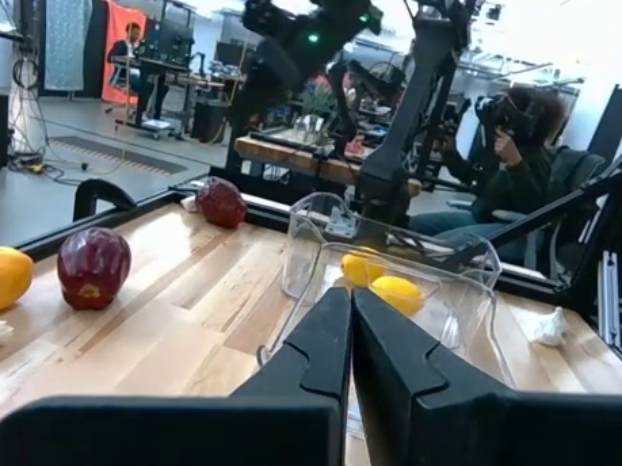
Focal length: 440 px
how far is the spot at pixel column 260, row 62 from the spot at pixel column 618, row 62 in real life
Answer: 15.7 ft
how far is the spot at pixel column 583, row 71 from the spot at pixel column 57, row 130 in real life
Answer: 17.8 ft
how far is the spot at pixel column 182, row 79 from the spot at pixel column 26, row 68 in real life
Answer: 4.8 ft
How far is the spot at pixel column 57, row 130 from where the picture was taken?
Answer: 15.5 ft
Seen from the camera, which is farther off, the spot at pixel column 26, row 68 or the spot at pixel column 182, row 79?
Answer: the spot at pixel column 182, row 79
